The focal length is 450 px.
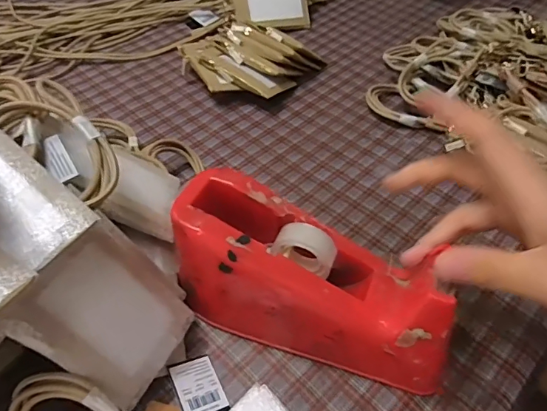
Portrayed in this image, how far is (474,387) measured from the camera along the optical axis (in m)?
0.318

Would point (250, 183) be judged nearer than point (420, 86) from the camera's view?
Yes

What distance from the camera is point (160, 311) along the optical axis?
0.998ft

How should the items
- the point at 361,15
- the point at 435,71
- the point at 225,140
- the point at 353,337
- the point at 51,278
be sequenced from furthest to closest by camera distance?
1. the point at 361,15
2. the point at 435,71
3. the point at 225,140
4. the point at 353,337
5. the point at 51,278

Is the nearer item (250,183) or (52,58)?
(250,183)

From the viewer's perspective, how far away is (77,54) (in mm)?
613

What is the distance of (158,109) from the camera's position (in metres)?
0.543

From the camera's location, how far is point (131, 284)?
11.55 inches

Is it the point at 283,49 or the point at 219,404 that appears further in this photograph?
the point at 283,49

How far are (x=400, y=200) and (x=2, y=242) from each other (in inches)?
13.26

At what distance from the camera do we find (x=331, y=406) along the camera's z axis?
31.1 cm

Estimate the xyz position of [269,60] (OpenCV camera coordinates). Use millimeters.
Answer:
(-5, -175, 546)

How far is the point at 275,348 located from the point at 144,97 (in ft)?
1.208

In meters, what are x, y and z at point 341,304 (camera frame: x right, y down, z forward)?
(0.044, 0.064, 0.292)

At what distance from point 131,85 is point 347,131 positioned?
0.282m

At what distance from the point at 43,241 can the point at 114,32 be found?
1.700 ft

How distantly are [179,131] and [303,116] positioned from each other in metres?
0.146

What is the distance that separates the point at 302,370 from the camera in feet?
1.075

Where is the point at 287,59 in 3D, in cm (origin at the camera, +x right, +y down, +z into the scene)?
(1.8, -17.8, 54.7)

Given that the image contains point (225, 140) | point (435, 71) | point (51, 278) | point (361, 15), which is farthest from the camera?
point (361, 15)

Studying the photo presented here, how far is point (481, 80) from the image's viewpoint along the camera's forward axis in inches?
20.95

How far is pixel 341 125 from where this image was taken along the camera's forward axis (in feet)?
1.706

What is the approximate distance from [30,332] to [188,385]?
0.369ft
